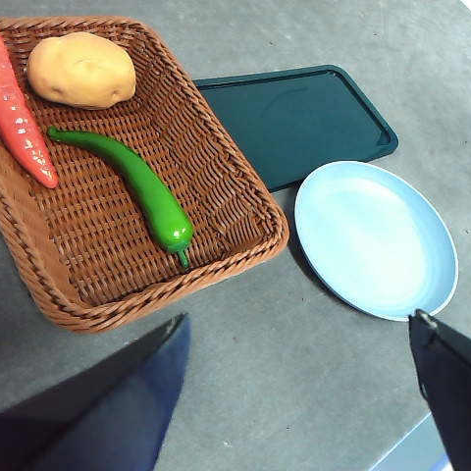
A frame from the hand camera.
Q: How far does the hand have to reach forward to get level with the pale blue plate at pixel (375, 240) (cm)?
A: 35.3
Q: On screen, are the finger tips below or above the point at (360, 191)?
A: below
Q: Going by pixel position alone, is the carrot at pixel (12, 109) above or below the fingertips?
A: above
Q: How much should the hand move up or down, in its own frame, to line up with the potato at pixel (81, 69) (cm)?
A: up 7.2
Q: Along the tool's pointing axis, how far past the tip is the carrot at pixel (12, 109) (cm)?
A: 25.2
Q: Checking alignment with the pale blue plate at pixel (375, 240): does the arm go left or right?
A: right
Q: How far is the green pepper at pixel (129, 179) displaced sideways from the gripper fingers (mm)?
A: left 149
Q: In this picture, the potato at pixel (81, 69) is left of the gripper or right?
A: left
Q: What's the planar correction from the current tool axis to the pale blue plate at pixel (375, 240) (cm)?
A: right 8.3, then down 10.9
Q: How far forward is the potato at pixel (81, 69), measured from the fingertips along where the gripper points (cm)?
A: 30.6
